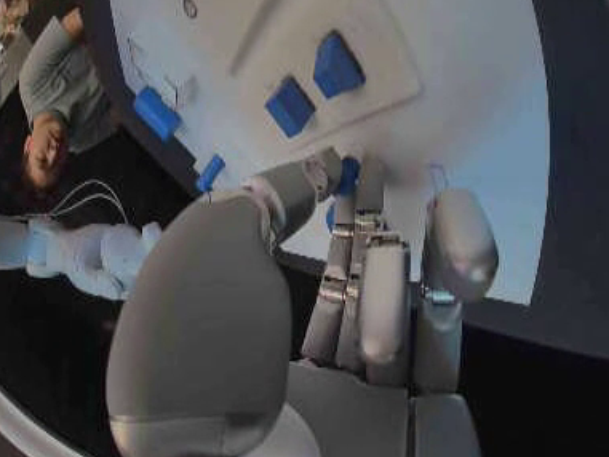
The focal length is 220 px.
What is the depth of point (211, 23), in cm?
10.1
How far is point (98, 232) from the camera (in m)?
0.312
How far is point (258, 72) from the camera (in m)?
0.122
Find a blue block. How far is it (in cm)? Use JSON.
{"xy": [336, 71], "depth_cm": 7.7}
